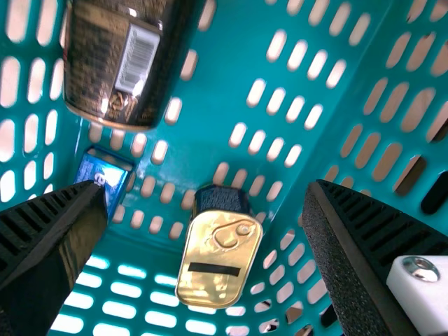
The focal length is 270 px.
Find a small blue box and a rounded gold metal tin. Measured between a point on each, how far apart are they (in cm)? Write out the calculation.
Small blue box: pixel (106, 174), depth ≈ 21.4 cm
Rounded gold metal tin: pixel (218, 260), depth ≈ 21.8 cm
Gap across the image ≈ 11.2 cm
Depth gap = 21.8 - 21.4 = 0.4 cm
Distance = sqrt(gap across the image^2 + depth gap^2) = sqrt(11.2^2 + 0.4^2) = 11.2 cm
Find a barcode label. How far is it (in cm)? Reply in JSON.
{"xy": [138, 60], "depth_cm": 14.2}
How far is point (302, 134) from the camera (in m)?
0.23
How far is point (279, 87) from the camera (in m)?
0.22
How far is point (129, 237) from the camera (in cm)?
26.1
